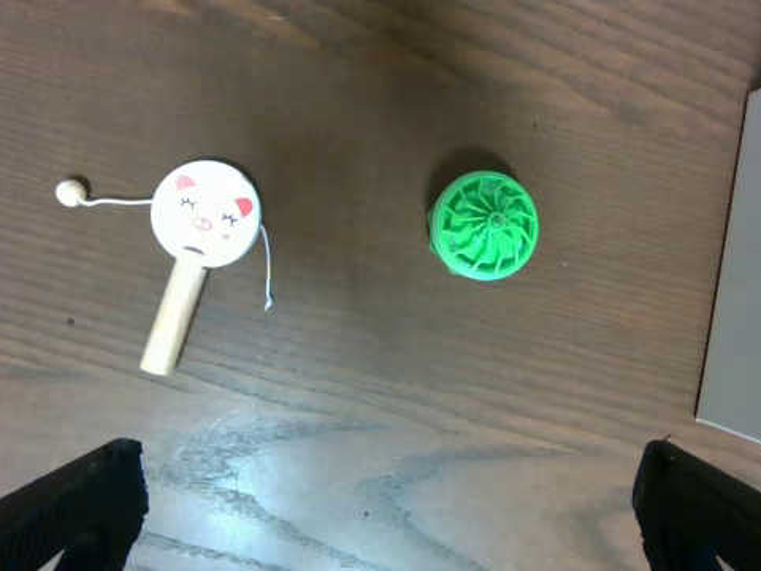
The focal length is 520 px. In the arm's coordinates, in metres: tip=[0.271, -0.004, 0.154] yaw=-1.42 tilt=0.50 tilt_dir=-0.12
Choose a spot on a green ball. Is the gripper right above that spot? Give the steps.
Green ball: pixel (484, 221)
Going straight down, the gripper lands at: (333, 360)
Error right in the picture ≈ 0.067 m
Error up in the picture ≈ 0.068 m
Picture right, in the arm's axes = (cos(yaw), sin(yaw)) = (cos(-1.42), sin(-1.42)) = (0.150, -0.989)
Picture up, in the arm's axes = (-sin(yaw), cos(yaw)) = (0.989, 0.150)
Move = error right × picture right + error up × picture up = 0.067 × (0.150, -0.989) + 0.068 × (0.989, 0.150) = (0.077, -0.056) m
Goal = tip + move = (0.271, -0.004) + (0.077, -0.056) = (0.348, -0.060) m
Length of the move = √(0.077² + (-0.056)²) = 0.095 m
Lined up (within 0.02 m)? 0.095 ≥ 0.02, so no
